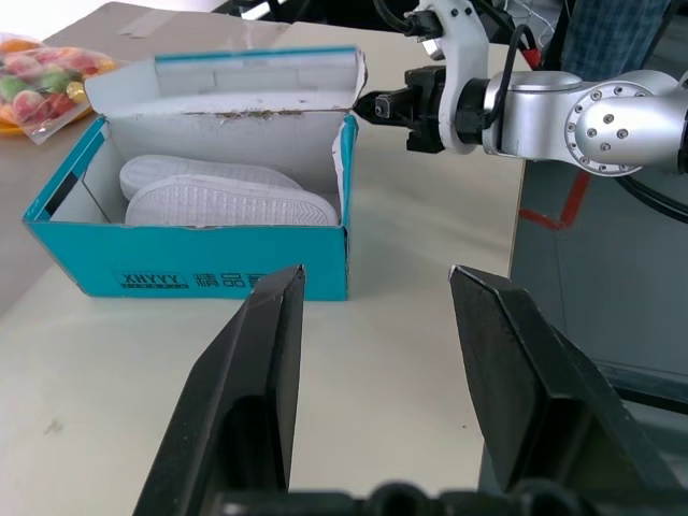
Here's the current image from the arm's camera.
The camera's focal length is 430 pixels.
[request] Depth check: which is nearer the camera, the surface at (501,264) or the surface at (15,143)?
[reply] the surface at (501,264)
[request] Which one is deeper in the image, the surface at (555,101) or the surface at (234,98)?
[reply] the surface at (234,98)
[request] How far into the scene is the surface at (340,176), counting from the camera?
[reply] approximately 29.8 cm
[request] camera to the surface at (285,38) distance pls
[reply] approximately 67.3 cm
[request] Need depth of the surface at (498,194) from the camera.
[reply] approximately 39.9 cm
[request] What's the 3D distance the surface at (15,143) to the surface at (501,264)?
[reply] approximately 55.5 cm
